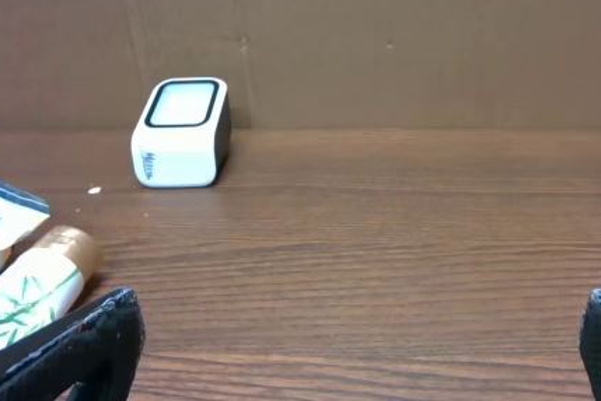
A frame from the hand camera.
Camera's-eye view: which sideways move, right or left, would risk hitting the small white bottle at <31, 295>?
left

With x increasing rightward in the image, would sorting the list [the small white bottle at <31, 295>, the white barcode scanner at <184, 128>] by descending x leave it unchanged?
no

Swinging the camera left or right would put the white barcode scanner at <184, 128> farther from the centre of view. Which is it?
right

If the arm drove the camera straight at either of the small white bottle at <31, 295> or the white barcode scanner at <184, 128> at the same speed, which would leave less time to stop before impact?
the small white bottle

